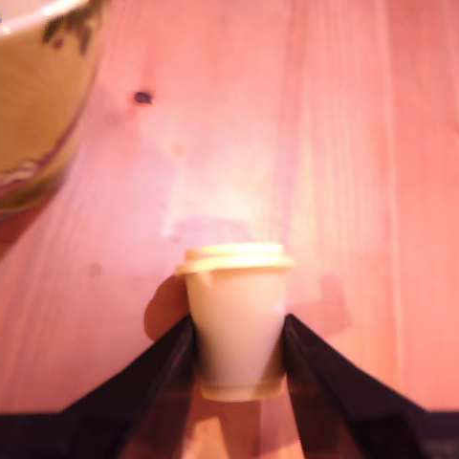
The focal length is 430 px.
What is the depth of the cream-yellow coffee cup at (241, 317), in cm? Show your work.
True size: about 3.8 cm
Endpoints: (232, 254), (254, 399)
Apparent size = sqrt((254 - 232)^2 + (399 - 254)^2) = 147 px
Distance from the camera = focal length * true size / apparent size = 430 * 3.8 / 147 = 11.1 cm
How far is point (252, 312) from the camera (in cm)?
11.1
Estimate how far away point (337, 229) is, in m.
0.177
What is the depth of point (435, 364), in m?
0.167
